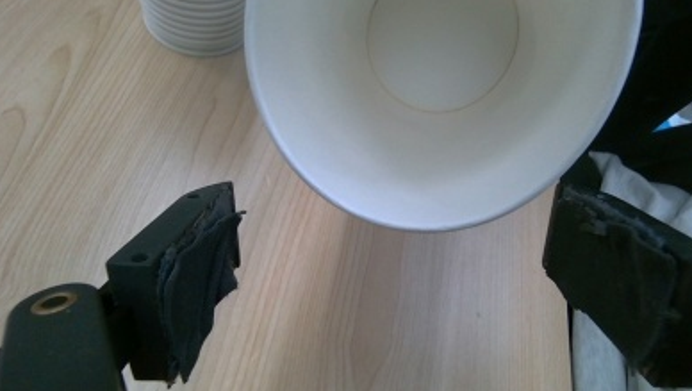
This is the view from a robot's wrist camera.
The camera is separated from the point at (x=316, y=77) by 103 mm.
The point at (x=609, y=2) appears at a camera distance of 80 mm.
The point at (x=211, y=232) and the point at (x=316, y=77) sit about 49 mm from each other.
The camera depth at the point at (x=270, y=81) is 90 mm.
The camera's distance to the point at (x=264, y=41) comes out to 89 mm.
